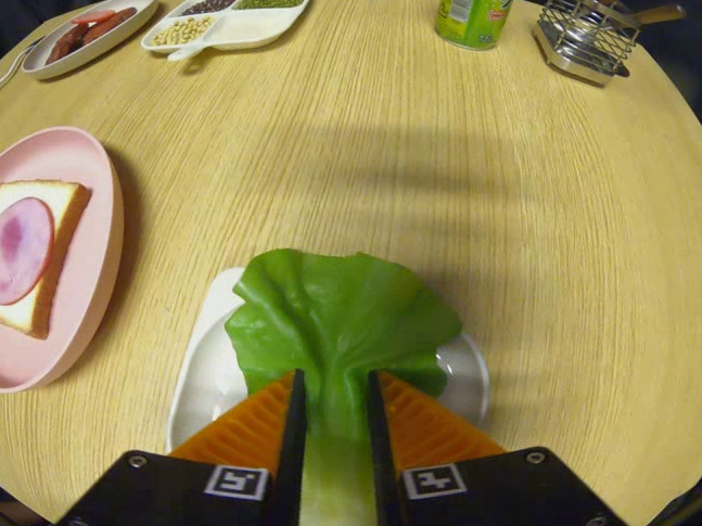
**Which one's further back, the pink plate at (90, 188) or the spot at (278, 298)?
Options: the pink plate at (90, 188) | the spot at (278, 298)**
the pink plate at (90, 188)

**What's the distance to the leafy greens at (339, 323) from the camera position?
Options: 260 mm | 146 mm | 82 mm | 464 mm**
146 mm

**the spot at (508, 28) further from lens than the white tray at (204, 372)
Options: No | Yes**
Yes

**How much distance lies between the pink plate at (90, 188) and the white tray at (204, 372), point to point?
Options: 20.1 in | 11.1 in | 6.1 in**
6.1 in

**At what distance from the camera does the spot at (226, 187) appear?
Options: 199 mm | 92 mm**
199 mm

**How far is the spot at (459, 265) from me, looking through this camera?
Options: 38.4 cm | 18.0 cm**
18.0 cm

